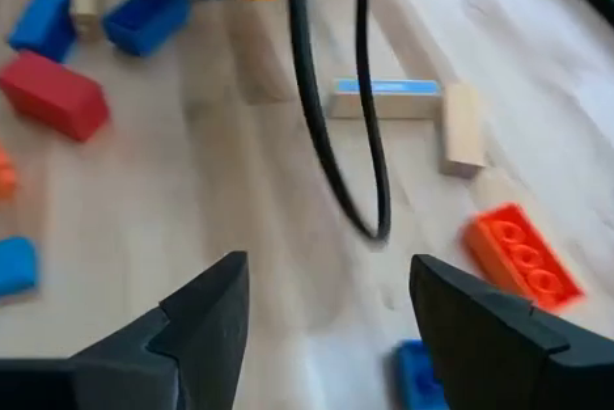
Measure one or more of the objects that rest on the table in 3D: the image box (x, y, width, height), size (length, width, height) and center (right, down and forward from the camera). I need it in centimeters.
wooden block: [439, 84, 47, 94], [7.5, 2.9, 1.6], [10.5, -5.1, 30.1] cm

